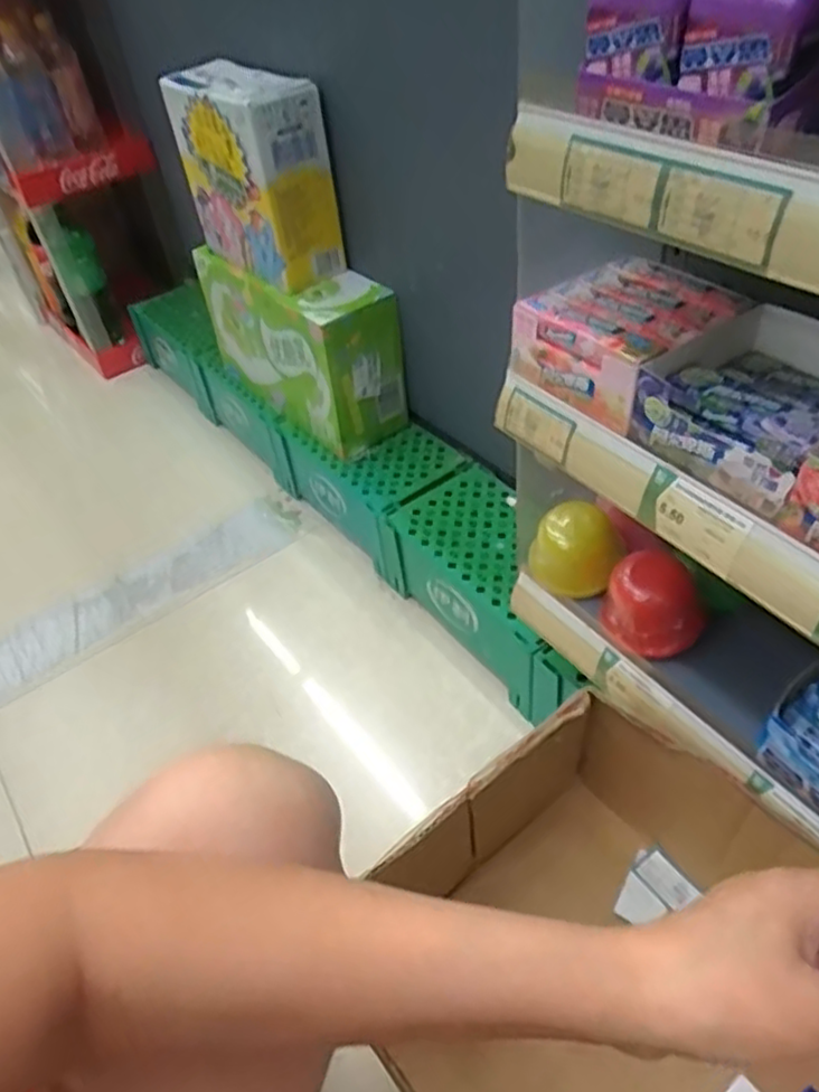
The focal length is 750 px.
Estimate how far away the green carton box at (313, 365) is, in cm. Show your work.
Opposite edges: (216, 343), (402, 343)
Real size ≈ 26.2 cm
Size in pixels = 402 − 216 = 186 px
Depth = focal length × real size ÷ size in pixels = 750 × 26.2 ÷ 186 = 105.6 cm
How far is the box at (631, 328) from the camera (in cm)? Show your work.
Opposite edges: (510, 366), (749, 305)
Real size ≈ 17.1 cm
Size in pixels = √((749 − 510)² + (366 − 305)²) = 247 px
Depth = focal length × real size ÷ size in pixels = 750 × 17.1 ÷ 247 = 51.9 cm
